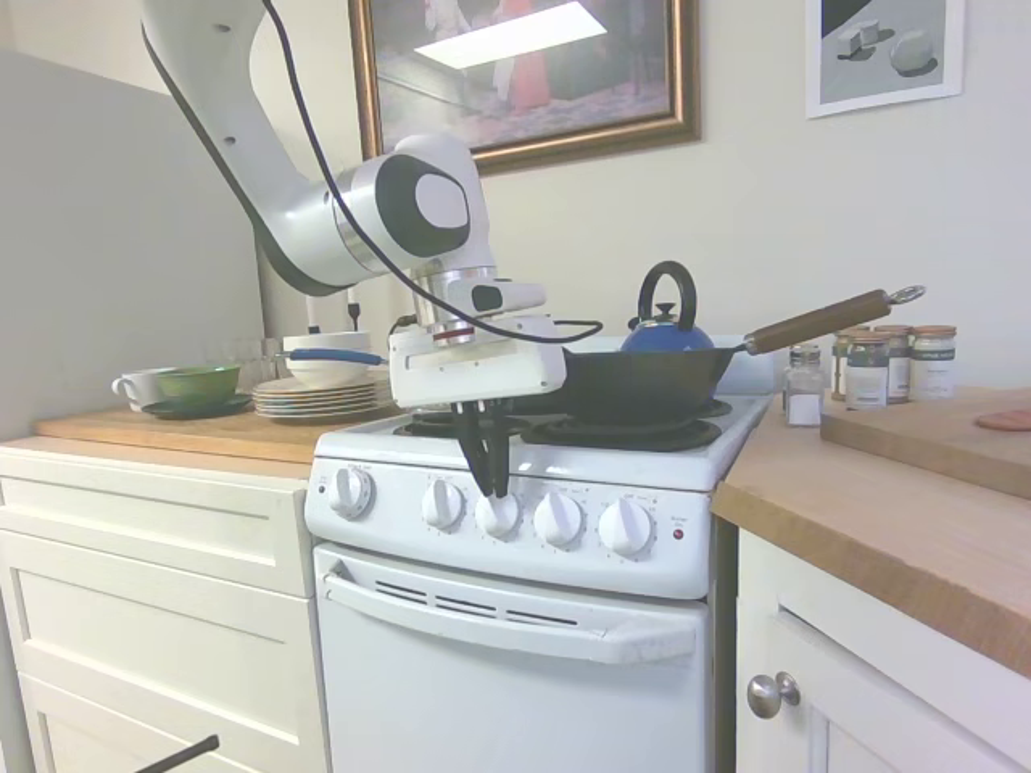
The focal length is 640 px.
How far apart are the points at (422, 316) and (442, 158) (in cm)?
14.5
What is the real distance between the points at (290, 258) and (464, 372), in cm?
18.8
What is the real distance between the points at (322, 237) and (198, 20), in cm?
16.8
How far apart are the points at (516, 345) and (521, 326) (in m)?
0.024
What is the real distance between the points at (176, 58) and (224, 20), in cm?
5.5
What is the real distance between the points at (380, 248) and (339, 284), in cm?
7.7
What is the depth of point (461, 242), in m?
0.566
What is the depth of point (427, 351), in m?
0.649
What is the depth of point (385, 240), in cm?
51.2
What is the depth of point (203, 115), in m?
0.492
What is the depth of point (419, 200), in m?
0.512
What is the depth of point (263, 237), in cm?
55.9
